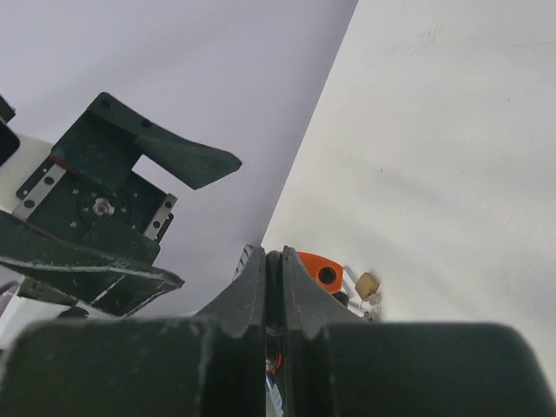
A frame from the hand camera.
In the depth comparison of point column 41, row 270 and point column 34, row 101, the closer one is point column 41, row 270.
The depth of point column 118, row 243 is 24.4 cm.
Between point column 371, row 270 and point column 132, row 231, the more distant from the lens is point column 371, row 270.
